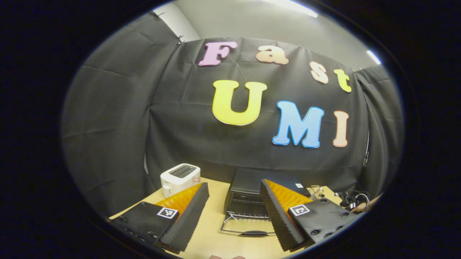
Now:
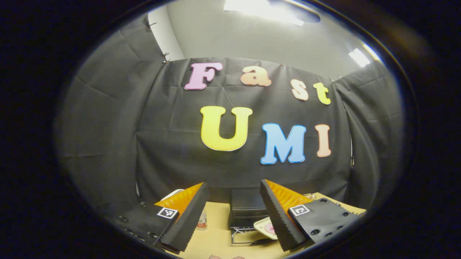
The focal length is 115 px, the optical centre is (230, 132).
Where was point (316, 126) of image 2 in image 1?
[335, 112]
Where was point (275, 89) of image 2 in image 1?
[293, 68]
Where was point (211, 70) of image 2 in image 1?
[226, 48]
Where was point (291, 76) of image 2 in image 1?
[310, 59]
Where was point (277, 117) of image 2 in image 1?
[294, 96]
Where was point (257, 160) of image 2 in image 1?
[268, 138]
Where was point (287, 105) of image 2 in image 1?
[305, 85]
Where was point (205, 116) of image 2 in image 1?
[218, 89]
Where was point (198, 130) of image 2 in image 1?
[210, 102]
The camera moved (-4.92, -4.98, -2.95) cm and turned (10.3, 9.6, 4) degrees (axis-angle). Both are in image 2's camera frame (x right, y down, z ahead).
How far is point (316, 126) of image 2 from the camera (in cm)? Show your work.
In image 1: (335, 112)
Lens distortion: too large to triangulate
Estimated depth ≈ 75.4 cm
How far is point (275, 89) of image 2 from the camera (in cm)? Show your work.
In image 1: (293, 68)
Lens distortion: too large to triangulate
Estimated depth ≈ 81.5 cm
